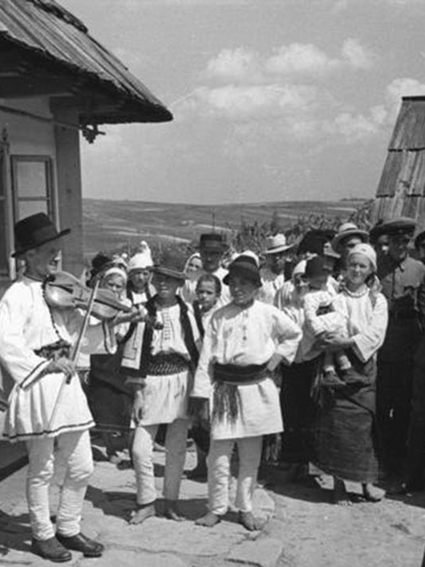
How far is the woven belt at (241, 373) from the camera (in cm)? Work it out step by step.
Opposite edges: (212, 374), (271, 374)
True size ≈ 39.5 cm
Size in pixels = 271 − 212 = 59 px
Focal length ≈ 860 px
Distance from the camera = focal length × true size ÷ size in pixels = 860 × 39.5 ÷ 59 = 575.8 cm
